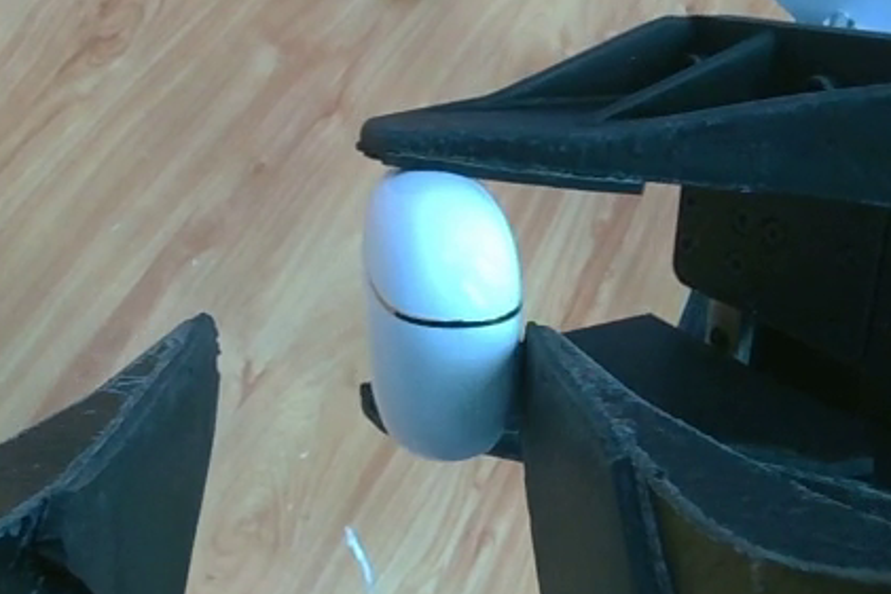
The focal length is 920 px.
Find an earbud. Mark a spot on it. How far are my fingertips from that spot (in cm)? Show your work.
Where the fingertips would meet: pixel (365, 340), depth ≈ 14.9 cm
Earbud: pixel (441, 256), depth ≈ 13.3 cm
Ahead = object depth - fingertip depth = 13.3 - 14.9 = -1.6 cm
Right of the fingertips ≈ 1.1 cm
Down from the fingertips ≈ -1.4 cm
Distance = √(ahead² + right² + down²) = √((-1.6)² + 1.1² + (-1.4)²) = 2.4 cm
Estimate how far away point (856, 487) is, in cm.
14.9
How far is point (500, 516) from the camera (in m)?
0.471
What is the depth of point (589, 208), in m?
0.568
